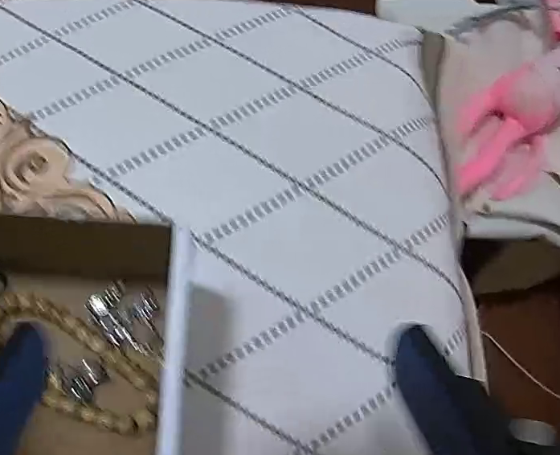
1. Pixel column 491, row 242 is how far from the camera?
Approx. 0.555 m.
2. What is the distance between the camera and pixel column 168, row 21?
Approx. 0.293 m.
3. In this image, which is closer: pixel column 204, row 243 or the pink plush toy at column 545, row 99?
Pixel column 204, row 243.
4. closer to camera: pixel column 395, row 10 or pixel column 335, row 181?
Pixel column 335, row 181.
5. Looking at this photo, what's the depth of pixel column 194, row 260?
Approx. 0.240 m.
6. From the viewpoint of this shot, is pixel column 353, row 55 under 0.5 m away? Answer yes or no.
Yes.
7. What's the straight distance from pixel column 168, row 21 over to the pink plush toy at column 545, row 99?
Approx. 0.536 m.
